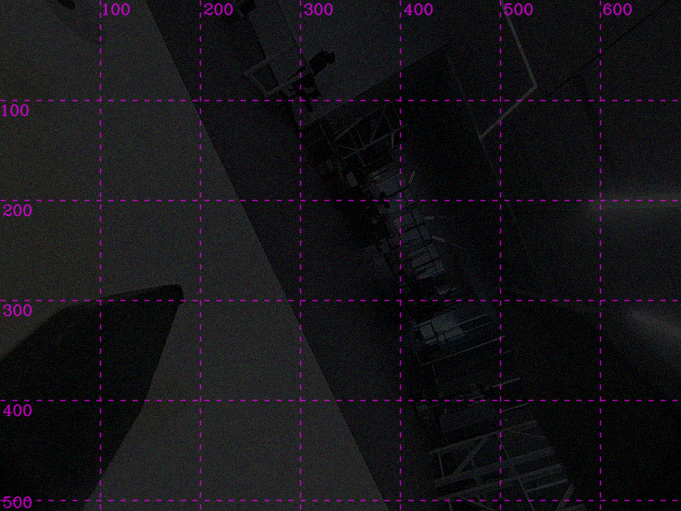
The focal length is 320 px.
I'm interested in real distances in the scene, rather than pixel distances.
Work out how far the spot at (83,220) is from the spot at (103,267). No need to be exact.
approximately 32 mm
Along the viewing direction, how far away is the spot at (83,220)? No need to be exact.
approximately 199 mm
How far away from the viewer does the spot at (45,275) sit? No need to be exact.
approximately 167 mm
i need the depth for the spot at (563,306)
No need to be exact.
approximately 67 mm
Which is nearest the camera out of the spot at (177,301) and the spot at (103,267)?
the spot at (177,301)
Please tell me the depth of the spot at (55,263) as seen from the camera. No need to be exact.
approximately 174 mm
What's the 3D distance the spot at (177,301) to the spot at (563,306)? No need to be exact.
approximately 98 mm
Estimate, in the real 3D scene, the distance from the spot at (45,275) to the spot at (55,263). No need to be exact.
approximately 10 mm
